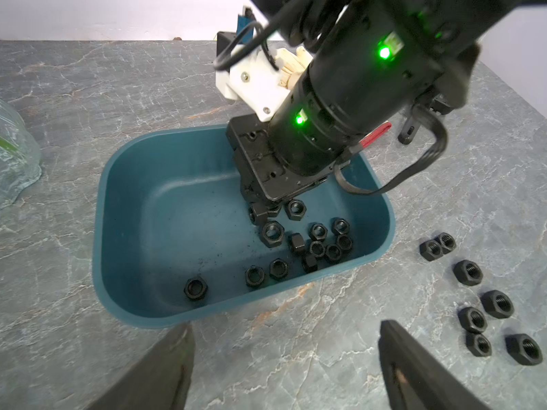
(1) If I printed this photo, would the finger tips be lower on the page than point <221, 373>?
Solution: No.
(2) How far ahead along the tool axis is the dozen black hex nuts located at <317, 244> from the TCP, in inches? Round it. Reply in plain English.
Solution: Estimated 6 inches.
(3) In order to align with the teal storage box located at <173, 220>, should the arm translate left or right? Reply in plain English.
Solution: Left, judging by the image.
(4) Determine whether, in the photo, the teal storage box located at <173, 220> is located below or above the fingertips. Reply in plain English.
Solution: The teal storage box located at <173, 220> appears above the fingertips in the photo.
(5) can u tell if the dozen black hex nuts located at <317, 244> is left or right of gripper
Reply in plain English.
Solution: I'd say right.
